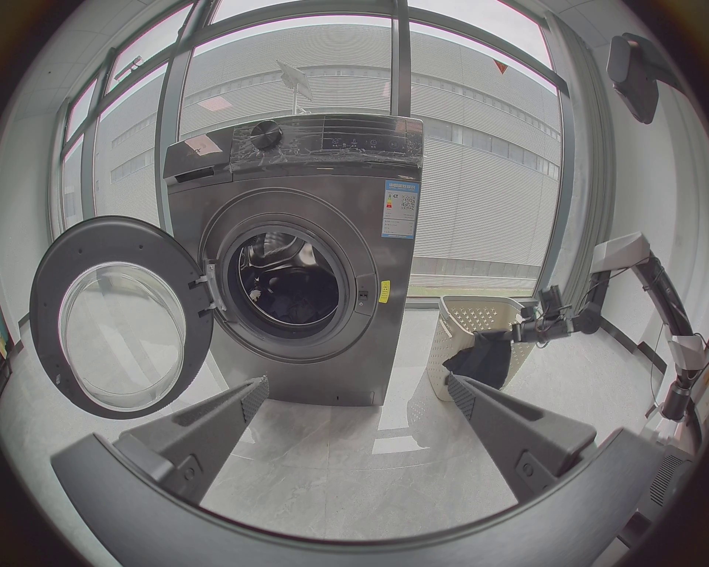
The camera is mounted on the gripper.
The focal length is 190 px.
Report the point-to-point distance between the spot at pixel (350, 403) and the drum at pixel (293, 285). The distance is about 45.2 cm.
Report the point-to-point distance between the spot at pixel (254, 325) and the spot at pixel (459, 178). The distance is about 127.1 cm.
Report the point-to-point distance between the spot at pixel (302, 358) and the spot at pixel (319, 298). The distance is about 18.9 cm.
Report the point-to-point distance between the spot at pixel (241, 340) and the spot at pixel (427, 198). The distance is about 114.1 cm.
